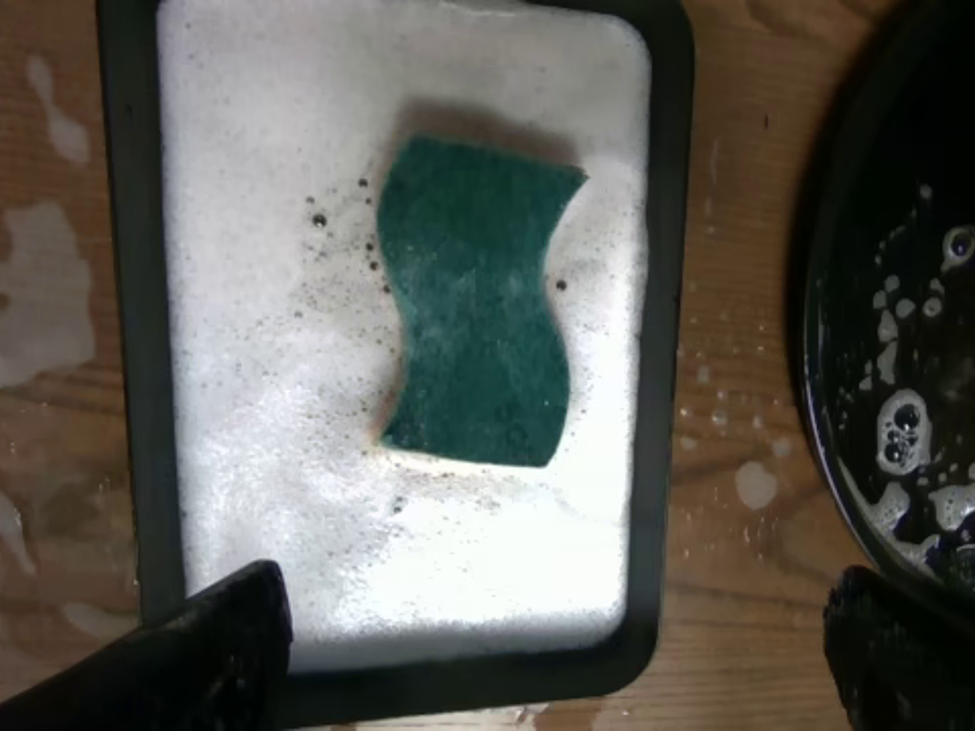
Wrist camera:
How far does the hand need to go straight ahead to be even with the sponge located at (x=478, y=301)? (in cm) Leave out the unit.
14.5

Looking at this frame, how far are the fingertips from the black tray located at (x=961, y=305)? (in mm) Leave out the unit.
290

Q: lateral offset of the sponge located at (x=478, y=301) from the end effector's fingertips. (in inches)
1.1 left

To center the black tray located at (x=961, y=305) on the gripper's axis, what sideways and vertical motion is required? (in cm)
18.8 right, 3.7 down

